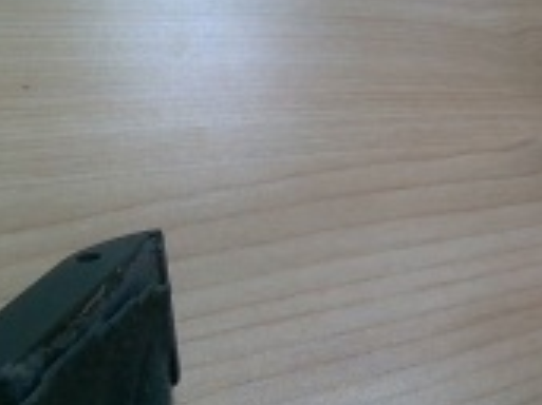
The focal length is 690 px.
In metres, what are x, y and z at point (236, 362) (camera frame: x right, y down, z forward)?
(-0.006, 0.030, 0.130)

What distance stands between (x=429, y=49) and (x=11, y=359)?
6.77 inches

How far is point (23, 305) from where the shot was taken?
7.8 cm

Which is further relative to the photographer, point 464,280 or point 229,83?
point 229,83

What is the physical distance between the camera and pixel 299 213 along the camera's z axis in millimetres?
157

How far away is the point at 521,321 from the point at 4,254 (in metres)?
0.105

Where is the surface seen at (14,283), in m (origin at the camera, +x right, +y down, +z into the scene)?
(-0.046, 0.015, 0.137)

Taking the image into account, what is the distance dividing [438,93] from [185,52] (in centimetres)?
7.0

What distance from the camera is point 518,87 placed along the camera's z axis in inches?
8.05

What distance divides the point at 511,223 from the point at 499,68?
6.6 centimetres

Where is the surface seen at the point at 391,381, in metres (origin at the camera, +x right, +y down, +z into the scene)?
(0.024, 0.035, 0.131)

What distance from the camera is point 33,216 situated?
0.484 feet

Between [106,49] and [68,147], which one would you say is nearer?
[68,147]

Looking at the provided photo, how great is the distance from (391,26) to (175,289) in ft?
0.384

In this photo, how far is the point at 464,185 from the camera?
0.562 ft

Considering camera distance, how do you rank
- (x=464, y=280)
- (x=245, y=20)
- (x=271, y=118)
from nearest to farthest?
(x=464, y=280) < (x=271, y=118) < (x=245, y=20)

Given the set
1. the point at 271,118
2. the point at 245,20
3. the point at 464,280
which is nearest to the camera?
the point at 464,280

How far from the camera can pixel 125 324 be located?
0.082 metres

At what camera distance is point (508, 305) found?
5.80 inches

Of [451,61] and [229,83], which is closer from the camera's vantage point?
[229,83]

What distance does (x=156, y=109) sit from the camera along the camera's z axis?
17.4 cm

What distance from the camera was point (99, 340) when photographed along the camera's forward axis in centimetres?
7.7

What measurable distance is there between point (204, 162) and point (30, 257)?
0.140 ft
